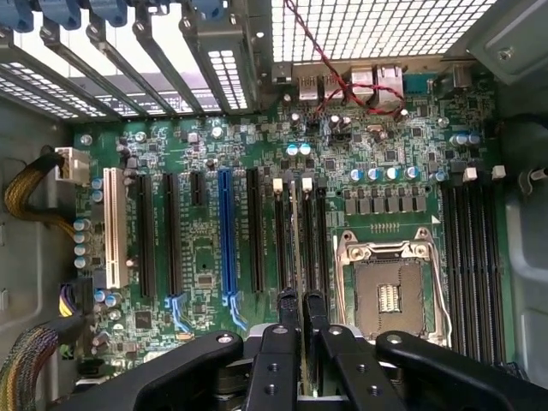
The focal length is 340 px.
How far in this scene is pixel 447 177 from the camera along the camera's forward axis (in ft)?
0.81

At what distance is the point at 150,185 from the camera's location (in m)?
0.25

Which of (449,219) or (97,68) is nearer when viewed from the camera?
(97,68)

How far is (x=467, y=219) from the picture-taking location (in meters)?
0.24

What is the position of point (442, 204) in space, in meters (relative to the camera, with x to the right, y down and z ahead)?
(0.125, -0.004, 0.249)

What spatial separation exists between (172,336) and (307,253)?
11.8 cm

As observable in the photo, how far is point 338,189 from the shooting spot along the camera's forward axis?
0.25 metres

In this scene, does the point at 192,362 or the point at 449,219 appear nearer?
the point at 192,362

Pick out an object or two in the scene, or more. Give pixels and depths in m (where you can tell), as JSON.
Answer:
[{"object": "ram", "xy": [295, 232]}, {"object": "empty processor socket", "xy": [390, 292], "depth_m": 0.245}]

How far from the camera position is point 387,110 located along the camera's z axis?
245 millimetres

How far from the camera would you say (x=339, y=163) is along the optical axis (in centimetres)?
25.1

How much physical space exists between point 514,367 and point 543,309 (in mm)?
51

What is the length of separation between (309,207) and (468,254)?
12.1 centimetres

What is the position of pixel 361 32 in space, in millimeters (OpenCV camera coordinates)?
(49, -98, 185)

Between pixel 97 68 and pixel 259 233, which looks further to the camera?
pixel 259 233

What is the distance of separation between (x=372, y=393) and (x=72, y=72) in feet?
0.66

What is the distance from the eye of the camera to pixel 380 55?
0.21 metres

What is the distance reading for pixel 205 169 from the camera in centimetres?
25.3
